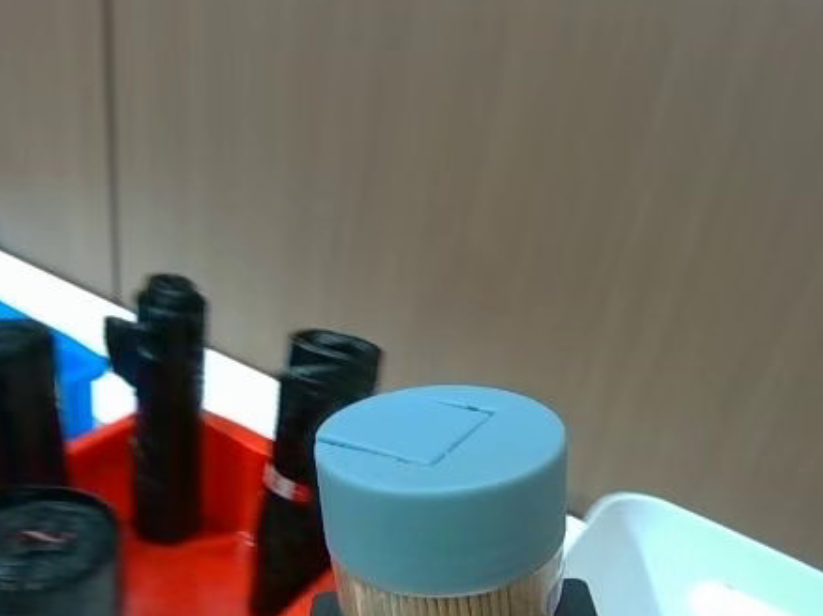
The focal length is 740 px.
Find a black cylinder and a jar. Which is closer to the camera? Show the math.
Black cylinder: at (0, 361), depth ≈ 29.8 cm
Jar: at (440, 479), depth ≈ 11.7 cm
Compare the depths: 11.7 < 29.8
Closer to the camera: jar
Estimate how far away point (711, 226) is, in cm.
42.8
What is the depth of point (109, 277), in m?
0.69
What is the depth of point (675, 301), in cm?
45.4
